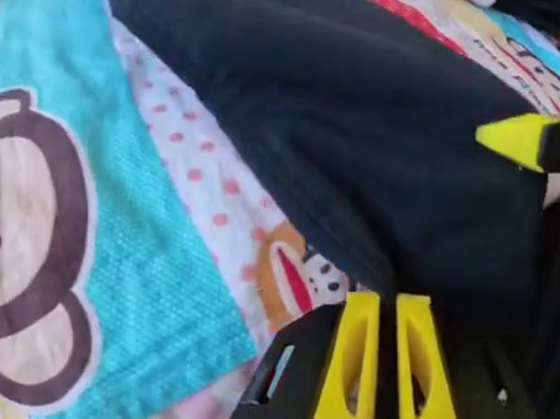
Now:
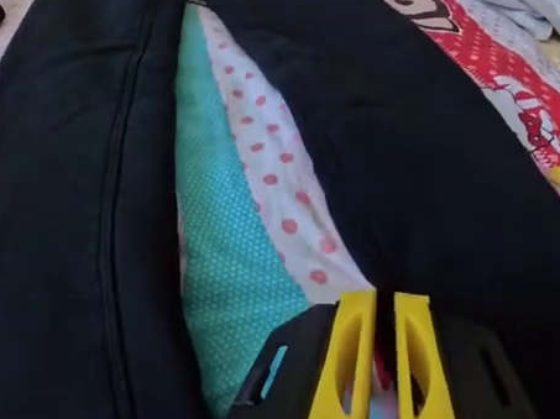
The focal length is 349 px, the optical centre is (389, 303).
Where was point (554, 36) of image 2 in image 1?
out of view
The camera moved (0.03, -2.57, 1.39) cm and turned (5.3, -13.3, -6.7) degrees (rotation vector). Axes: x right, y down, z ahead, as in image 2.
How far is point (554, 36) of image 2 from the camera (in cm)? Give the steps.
Same point in image 1: out of view, so can't triangulate
Depth by eye ≈ 45.4 cm
